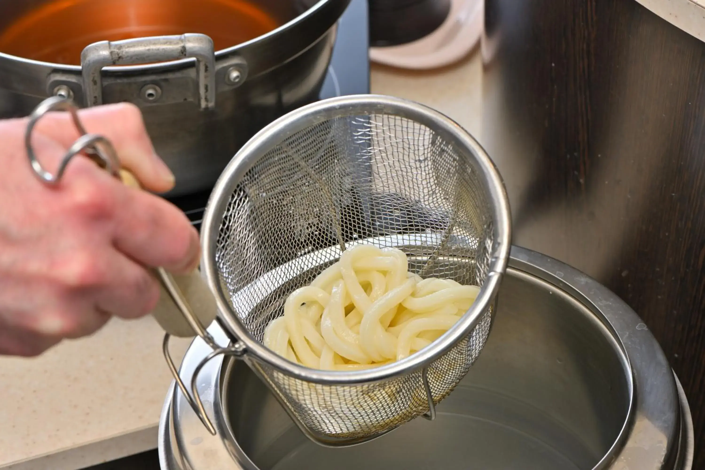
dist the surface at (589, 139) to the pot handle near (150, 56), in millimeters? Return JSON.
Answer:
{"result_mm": 358}
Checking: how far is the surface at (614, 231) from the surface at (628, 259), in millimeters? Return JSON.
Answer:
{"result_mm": 25}
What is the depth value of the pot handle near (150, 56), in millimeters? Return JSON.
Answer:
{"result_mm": 803}
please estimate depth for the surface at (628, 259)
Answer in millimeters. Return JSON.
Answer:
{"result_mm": 928}
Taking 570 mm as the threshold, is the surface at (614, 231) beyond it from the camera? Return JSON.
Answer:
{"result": true}
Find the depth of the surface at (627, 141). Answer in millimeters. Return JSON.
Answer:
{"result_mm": 864}
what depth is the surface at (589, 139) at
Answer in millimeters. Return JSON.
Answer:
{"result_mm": 915}
